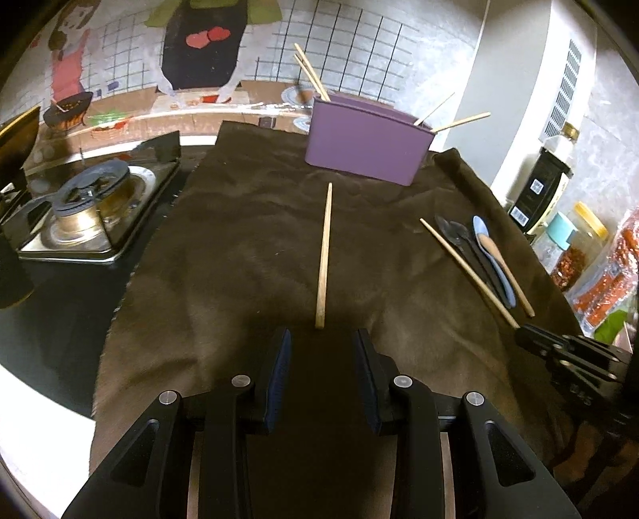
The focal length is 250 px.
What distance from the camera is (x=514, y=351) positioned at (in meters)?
0.178

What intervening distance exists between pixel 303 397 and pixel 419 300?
12.9 cm

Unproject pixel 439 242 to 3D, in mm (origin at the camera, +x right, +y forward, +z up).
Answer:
(146, 275, 33)

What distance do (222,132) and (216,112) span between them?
7.8 centimetres

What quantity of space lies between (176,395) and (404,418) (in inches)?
2.95

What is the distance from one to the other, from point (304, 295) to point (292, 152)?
27.9 centimetres

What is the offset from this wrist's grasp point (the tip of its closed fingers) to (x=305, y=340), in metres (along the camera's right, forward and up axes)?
(-0.009, 0.024, -0.011)

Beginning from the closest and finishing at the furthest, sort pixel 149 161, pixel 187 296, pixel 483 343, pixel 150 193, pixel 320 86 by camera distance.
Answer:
1. pixel 187 296
2. pixel 483 343
3. pixel 150 193
4. pixel 149 161
5. pixel 320 86

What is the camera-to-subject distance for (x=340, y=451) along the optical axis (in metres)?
0.108

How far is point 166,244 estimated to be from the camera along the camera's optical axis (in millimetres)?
175

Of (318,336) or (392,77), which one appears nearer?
(318,336)

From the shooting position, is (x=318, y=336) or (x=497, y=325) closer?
(x=318, y=336)

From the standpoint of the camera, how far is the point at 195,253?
18.0 cm

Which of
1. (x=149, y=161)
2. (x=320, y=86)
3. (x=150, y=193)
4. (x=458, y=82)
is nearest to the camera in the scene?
(x=150, y=193)

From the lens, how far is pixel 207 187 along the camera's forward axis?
0.241 m

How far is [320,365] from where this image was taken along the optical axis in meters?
0.144

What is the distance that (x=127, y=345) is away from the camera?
10.8cm

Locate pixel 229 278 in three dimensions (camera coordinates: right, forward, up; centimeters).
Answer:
(-6.7, 17.4, -0.7)

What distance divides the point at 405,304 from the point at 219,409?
0.167 m

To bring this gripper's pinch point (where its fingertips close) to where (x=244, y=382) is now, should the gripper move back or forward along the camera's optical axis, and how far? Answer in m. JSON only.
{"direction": "back", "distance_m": 0.055}

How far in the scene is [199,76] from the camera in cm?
31.4

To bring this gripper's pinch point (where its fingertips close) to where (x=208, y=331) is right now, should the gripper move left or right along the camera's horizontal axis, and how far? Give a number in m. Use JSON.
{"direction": "left", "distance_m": 0.071}

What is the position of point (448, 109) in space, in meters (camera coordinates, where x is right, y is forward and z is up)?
(0.288, 0.412, 0.359)

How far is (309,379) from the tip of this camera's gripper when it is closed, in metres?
0.032

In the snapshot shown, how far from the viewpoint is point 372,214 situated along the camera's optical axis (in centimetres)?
28.0

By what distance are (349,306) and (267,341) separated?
66mm

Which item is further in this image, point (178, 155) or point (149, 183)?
point (178, 155)
